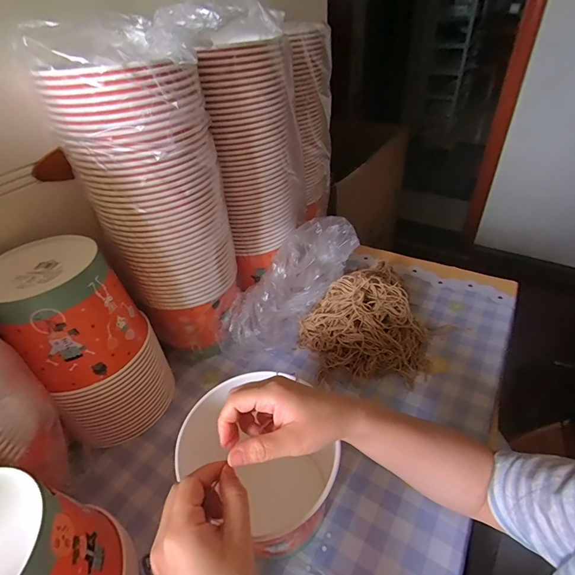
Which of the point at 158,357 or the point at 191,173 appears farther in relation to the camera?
the point at 158,357

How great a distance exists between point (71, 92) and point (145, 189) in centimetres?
11.0

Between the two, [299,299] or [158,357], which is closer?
[158,357]

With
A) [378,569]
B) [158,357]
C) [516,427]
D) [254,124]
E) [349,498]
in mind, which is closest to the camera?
[378,569]

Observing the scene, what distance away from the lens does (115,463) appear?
1.615 feet

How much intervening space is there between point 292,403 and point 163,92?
326 mm

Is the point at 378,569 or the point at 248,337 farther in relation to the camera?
the point at 248,337

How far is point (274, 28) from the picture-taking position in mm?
486

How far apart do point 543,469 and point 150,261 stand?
0.48m

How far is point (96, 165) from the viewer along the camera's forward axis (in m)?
0.39

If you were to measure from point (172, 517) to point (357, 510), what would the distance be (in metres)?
0.26

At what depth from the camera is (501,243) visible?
7.451 ft

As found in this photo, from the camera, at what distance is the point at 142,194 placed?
16.16 inches

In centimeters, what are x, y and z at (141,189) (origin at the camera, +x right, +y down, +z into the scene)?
(-16.6, -11.1, 40.7)

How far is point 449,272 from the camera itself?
0.78 m

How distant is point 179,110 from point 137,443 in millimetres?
443

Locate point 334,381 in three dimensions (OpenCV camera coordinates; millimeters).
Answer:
(74, 149, 566)

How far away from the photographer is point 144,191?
1.344 ft

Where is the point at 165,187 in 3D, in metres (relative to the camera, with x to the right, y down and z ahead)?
(-0.142, -0.117, 0.418)

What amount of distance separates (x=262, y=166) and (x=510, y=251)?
230.5 cm

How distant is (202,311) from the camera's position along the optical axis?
0.55m

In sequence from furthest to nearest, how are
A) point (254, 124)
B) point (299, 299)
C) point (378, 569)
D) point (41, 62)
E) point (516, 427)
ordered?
point (516, 427), point (299, 299), point (254, 124), point (378, 569), point (41, 62)

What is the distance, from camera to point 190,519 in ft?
0.78
